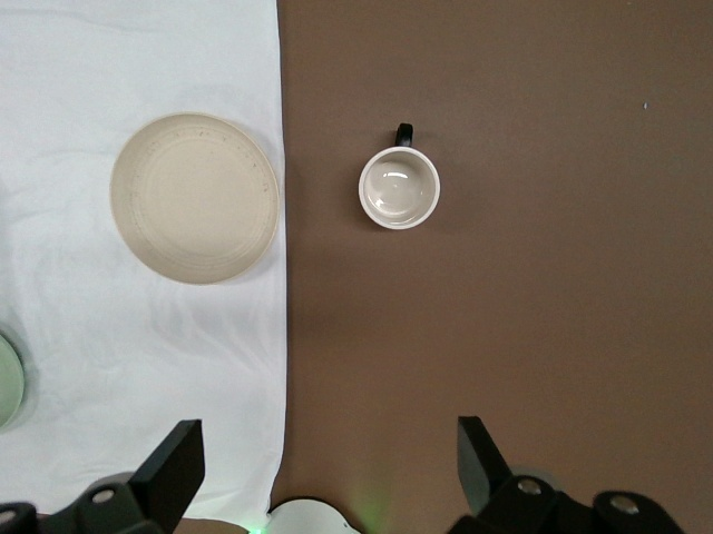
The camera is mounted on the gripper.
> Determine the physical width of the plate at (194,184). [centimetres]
Approx. 22.3 cm
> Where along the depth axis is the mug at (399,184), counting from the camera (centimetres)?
Approx. 58.6 cm
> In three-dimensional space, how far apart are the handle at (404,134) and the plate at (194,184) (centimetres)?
Approx. 29.1 cm
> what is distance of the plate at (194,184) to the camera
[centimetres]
Approx. 58.7 cm
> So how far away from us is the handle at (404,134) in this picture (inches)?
Approx. 21.4 in
